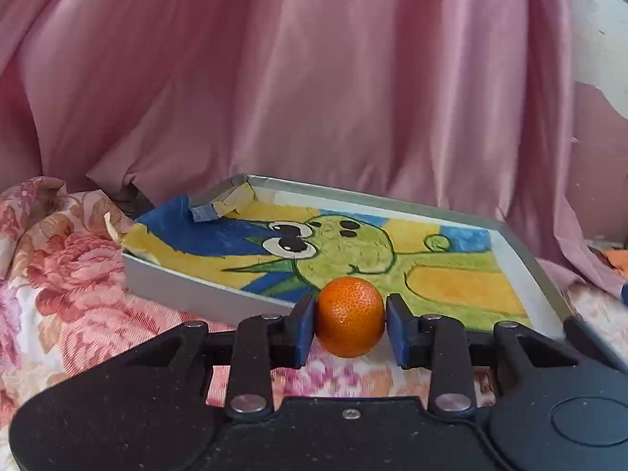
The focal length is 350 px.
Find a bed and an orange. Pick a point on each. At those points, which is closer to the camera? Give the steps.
Bed: pixel (67, 308), depth ≈ 19.3 cm
Orange: pixel (351, 315), depth ≈ 13.5 cm
Comparison: 13.5 < 19.3
Closer: orange
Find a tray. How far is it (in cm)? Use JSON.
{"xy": [184, 284], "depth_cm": 21.4}
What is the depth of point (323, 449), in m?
0.048
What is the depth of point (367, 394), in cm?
20.8
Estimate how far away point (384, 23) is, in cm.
36.5
